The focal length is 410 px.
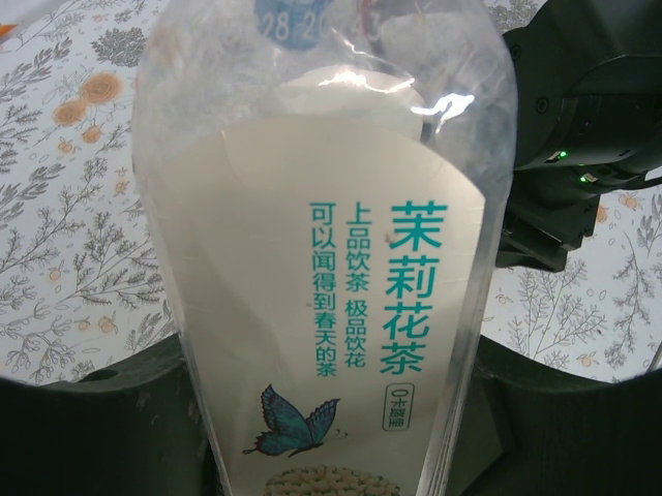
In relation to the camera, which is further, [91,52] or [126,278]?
[91,52]

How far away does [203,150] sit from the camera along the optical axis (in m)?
0.053

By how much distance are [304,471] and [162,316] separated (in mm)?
296

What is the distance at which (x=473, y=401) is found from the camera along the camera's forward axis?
7.5cm

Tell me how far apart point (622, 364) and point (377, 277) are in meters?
0.384

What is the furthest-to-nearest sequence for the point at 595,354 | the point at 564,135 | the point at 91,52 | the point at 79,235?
the point at 91,52 → the point at 79,235 → the point at 595,354 → the point at 564,135

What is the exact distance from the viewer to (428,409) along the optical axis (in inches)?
2.76

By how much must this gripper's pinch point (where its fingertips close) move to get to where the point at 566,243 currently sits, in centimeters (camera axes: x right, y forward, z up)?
(16.1, 12.4, 2.3)

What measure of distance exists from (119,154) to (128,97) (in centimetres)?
7.0

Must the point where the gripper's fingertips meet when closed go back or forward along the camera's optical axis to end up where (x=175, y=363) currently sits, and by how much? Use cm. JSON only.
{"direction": "back", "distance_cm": 6.7}

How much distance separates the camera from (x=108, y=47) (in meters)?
0.442

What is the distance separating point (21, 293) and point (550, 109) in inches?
16.01

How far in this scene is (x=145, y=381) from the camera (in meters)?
0.069

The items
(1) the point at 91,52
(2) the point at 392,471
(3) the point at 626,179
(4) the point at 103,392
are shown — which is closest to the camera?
(4) the point at 103,392

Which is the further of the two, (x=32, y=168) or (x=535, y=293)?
(x=32, y=168)

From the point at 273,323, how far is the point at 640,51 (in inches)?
6.10

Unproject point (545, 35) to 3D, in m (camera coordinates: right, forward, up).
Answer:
(0.082, 0.150, 0.080)

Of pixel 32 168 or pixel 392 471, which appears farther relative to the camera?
pixel 32 168

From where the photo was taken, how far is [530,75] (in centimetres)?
15.9

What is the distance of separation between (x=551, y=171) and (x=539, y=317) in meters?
0.170

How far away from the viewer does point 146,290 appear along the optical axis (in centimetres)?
34.8

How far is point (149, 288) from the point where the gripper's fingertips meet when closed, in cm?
25.3

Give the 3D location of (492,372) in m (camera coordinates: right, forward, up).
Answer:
(0.031, 0.075, -0.023)

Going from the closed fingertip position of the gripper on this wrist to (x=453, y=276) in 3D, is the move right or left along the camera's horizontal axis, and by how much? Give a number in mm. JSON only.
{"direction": "right", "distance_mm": 17}

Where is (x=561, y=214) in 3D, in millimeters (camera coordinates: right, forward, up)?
(155, 266, 23)

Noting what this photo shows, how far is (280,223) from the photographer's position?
0.054 meters

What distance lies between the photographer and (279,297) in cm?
5.9
